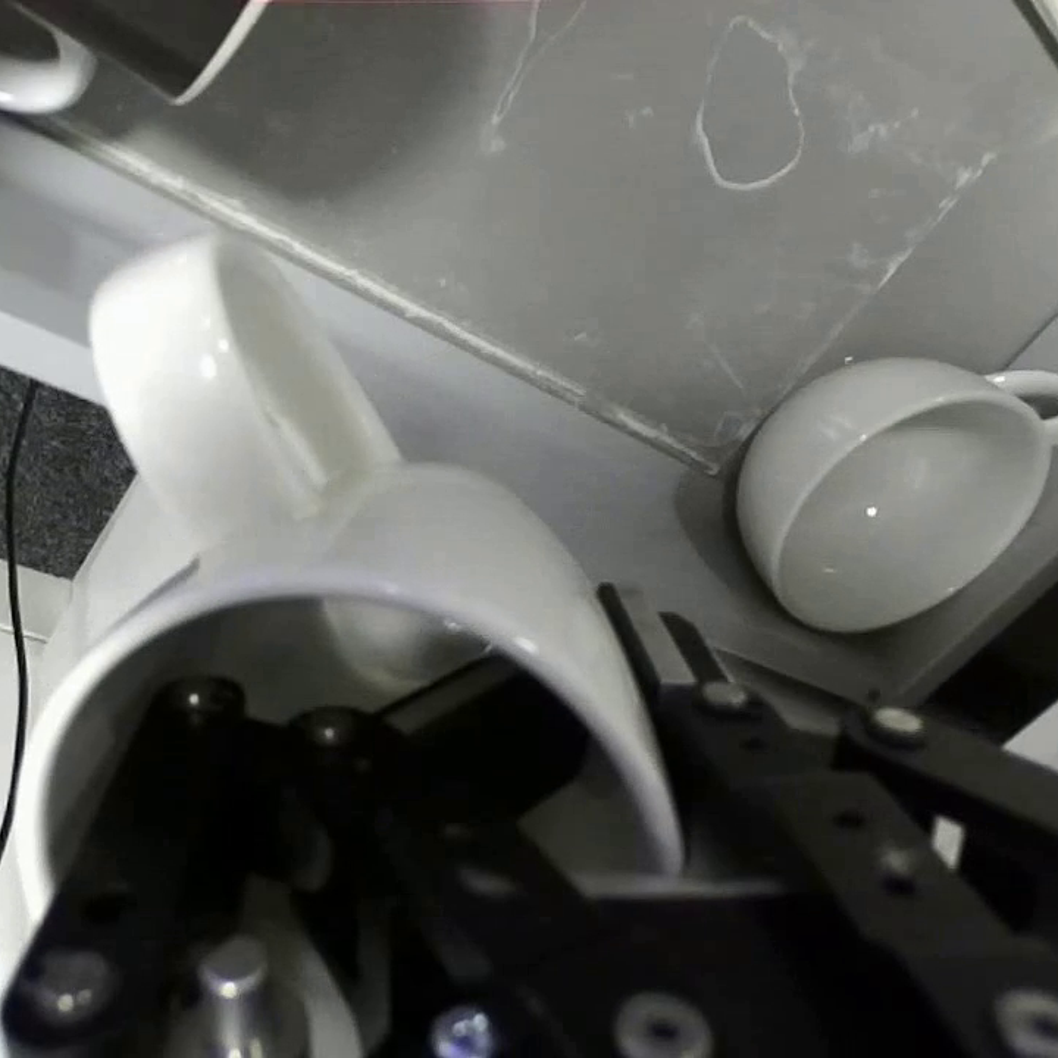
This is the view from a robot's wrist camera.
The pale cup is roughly 96mm across.
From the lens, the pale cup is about 366mm away.
